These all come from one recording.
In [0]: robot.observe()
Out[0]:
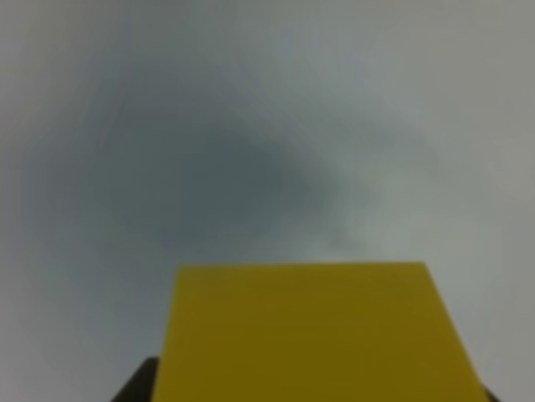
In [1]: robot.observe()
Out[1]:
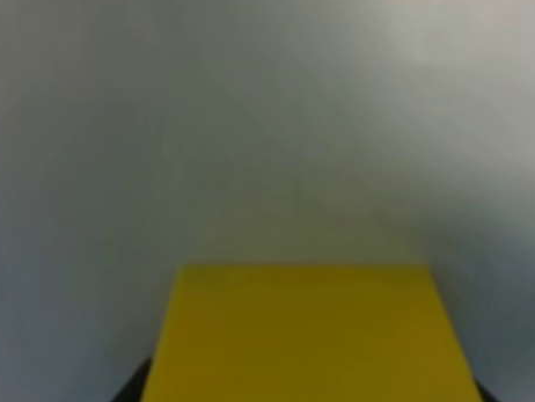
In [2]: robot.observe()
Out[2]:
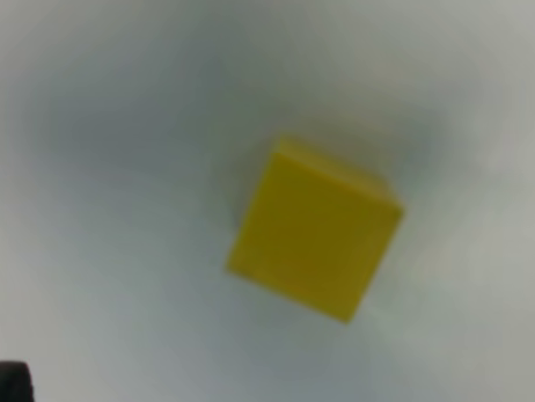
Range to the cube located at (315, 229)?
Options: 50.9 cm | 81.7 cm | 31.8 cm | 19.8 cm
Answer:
19.8 cm
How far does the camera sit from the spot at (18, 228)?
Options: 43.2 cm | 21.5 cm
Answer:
21.5 cm
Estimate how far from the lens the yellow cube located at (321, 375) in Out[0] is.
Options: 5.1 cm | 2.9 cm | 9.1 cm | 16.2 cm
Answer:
9.1 cm
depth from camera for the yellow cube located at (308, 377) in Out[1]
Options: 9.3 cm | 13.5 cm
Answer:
9.3 cm
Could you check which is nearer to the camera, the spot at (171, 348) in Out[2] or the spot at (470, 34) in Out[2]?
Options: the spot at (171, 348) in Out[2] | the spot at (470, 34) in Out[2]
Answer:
the spot at (470, 34) in Out[2]
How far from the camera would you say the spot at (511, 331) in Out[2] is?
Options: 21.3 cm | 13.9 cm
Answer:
21.3 cm
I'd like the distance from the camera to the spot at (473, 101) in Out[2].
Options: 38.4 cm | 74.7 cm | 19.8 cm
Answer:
19.8 cm
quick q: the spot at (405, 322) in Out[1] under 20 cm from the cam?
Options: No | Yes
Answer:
Yes
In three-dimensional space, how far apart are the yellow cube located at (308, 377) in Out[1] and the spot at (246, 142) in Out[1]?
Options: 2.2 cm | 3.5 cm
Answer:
3.5 cm
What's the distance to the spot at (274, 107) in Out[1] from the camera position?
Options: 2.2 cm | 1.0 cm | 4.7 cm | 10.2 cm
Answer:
10.2 cm
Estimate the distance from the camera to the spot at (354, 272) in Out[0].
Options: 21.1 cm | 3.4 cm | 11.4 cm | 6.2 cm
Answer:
11.4 cm
